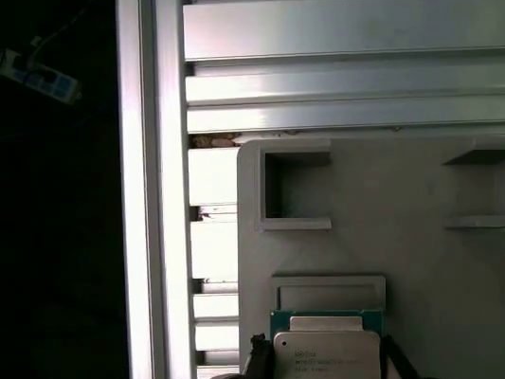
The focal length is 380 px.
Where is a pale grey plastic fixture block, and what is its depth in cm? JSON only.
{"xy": [504, 175], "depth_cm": 18.2}
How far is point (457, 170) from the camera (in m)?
0.195
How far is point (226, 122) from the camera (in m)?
0.206
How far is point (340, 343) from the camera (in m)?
0.148
